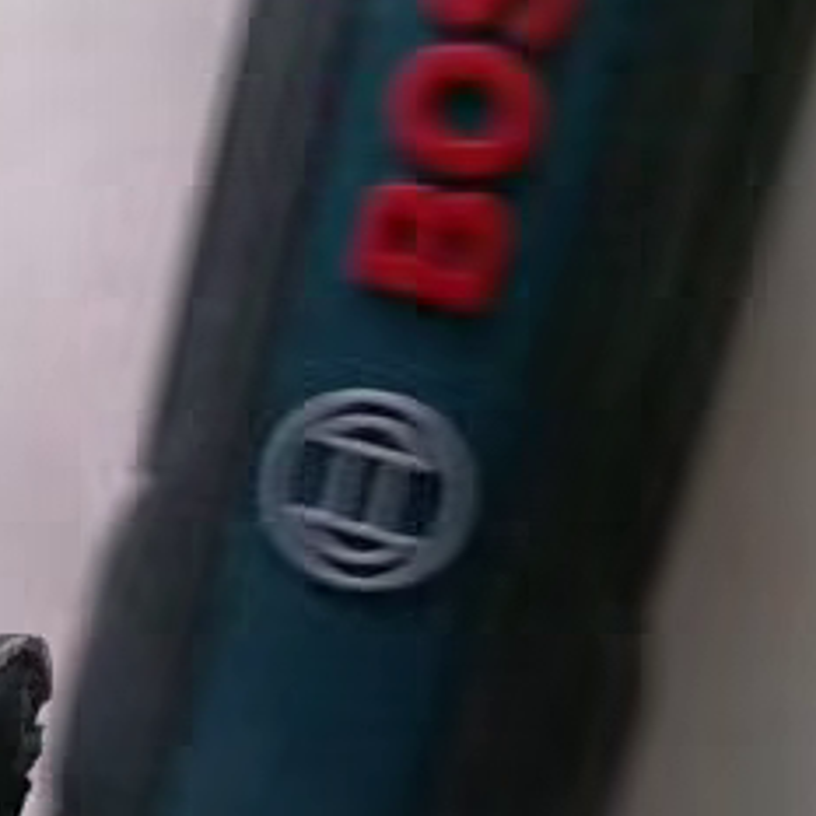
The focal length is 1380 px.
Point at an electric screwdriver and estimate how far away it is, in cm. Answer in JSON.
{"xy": [422, 439], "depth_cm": 7.6}
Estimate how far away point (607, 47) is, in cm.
7.5
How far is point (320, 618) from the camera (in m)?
0.080
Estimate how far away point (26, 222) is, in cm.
10.1
